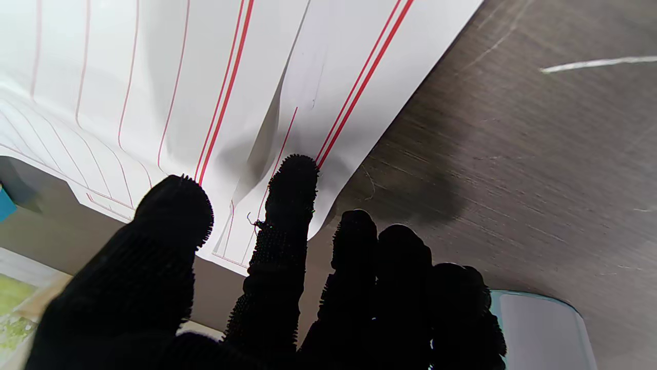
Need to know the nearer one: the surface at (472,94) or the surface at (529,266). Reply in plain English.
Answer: Weighing the surface at (472,94) against the surface at (529,266) for camera distance, the nearer is the surface at (472,94).
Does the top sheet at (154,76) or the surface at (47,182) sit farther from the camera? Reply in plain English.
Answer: Between the surface at (47,182) and the top sheet at (154,76), the one that lies farther from the camera is the surface at (47,182).
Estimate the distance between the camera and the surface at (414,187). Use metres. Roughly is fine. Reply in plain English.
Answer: In this image, the depth of the surface at (414,187) is roughly 0.12m.
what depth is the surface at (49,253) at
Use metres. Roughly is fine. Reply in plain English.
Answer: The scene depth at the surface at (49,253) is 0.39m.
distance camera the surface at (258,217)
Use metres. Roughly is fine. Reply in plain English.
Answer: The distance between the lens and the surface at (258,217) is 0.17m.
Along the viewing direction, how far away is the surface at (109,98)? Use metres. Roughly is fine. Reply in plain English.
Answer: The distance from the camera to the surface at (109,98) is 0.12m.
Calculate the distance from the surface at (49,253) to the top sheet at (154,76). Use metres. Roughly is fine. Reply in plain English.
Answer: A straight line from the surface at (49,253) to the top sheet at (154,76) would be 0.45m long.
